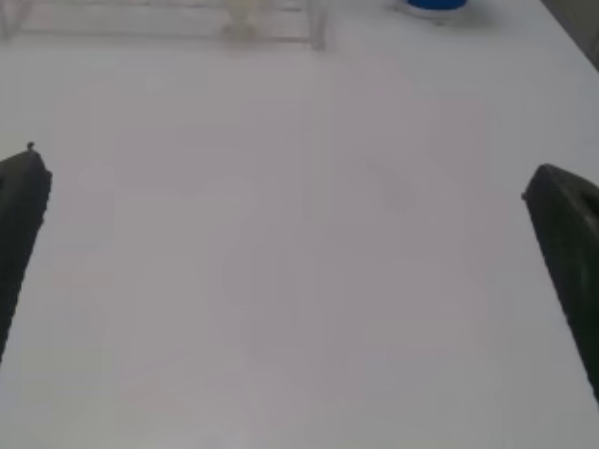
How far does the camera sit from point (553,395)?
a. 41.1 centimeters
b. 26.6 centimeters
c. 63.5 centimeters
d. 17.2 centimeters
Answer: b
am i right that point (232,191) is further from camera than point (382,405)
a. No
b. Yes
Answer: b
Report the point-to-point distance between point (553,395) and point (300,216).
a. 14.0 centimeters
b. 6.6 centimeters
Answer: a
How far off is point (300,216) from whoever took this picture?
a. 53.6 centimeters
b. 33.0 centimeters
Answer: b
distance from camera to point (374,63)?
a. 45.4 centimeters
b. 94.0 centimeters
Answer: a
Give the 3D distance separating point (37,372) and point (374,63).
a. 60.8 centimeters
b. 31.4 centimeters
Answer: b
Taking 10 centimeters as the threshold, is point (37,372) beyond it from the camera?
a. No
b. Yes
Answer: b
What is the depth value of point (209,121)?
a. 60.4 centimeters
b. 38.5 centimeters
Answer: b
